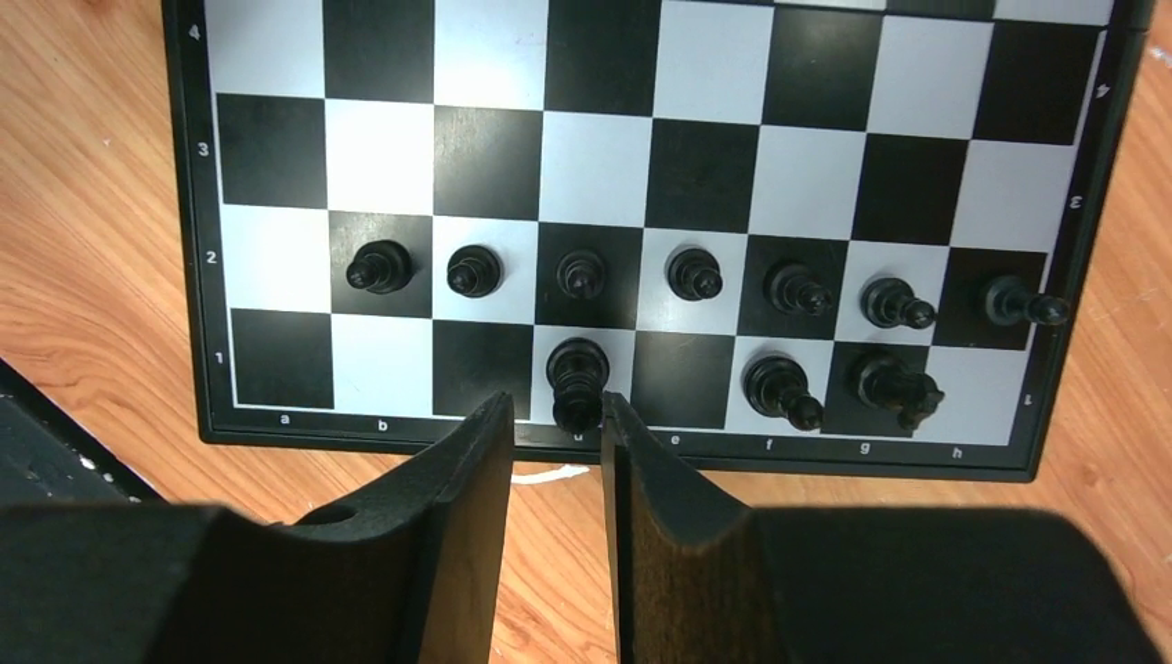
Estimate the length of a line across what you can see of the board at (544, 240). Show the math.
Real size ≈ 27.6 cm
Endpoints: (184, 240), (1092, 240)
Apparent size = 1092 - 184 = 908 px
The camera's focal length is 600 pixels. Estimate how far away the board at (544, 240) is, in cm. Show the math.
Distance from the camera = focal length × real size / apparent size = 600 × 27.6 / 908 = 18.2 cm
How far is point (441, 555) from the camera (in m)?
0.071
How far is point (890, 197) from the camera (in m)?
0.176
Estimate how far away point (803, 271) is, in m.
0.175
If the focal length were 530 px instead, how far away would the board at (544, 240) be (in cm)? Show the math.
Distance from the camera = focal length × real size / apparent size = 530 × 27.6 / 908 = 16.1 cm
